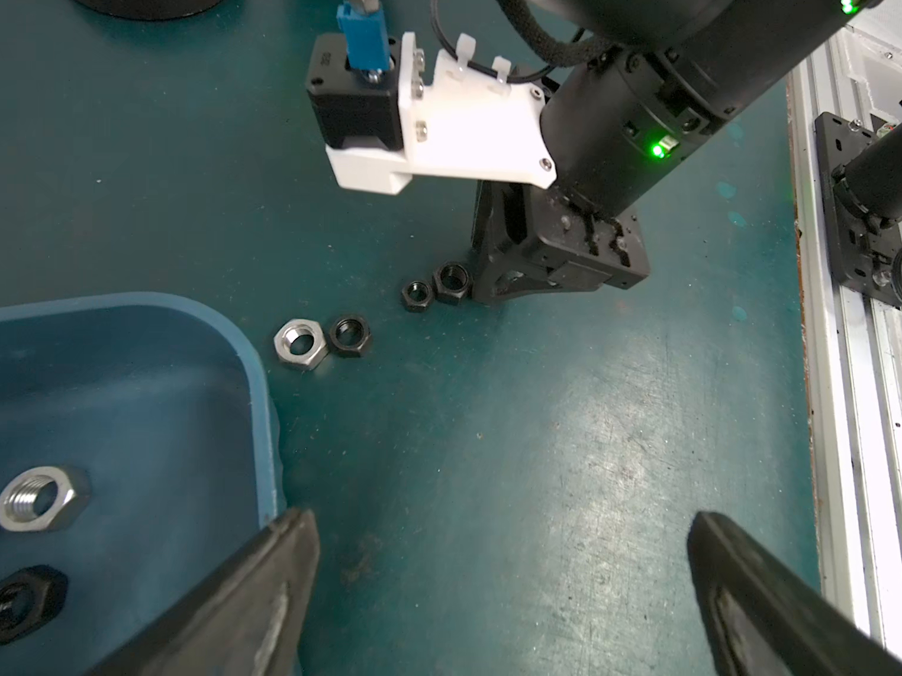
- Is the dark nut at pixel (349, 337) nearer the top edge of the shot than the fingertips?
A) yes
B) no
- A) yes
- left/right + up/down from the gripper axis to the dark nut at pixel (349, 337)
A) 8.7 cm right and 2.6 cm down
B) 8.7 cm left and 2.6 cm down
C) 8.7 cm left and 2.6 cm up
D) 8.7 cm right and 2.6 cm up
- B) 8.7 cm left and 2.6 cm down
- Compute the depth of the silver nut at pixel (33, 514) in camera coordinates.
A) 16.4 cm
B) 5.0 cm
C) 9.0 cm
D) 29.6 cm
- A) 16.4 cm
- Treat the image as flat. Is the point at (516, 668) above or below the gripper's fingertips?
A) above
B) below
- B) below
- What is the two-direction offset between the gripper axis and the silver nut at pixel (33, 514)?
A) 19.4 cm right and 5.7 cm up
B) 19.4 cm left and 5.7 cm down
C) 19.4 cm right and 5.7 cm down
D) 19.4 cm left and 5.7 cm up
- B) 19.4 cm left and 5.7 cm down
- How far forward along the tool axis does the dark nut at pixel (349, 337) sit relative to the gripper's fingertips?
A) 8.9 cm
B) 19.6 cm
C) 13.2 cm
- C) 13.2 cm
